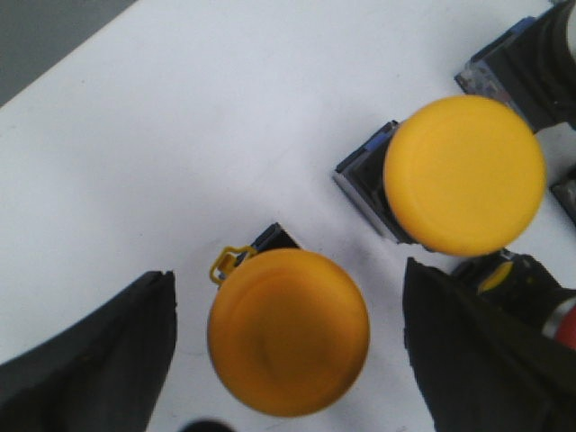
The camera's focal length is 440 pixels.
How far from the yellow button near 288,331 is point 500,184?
I get 6.0 cm.
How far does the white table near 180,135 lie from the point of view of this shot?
Its depth is about 17.5 cm.
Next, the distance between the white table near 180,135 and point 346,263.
The distance is about 8.3 cm.
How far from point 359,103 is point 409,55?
Estimated: 2.9 cm.
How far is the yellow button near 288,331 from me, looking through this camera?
I'd estimate 10.1 cm.
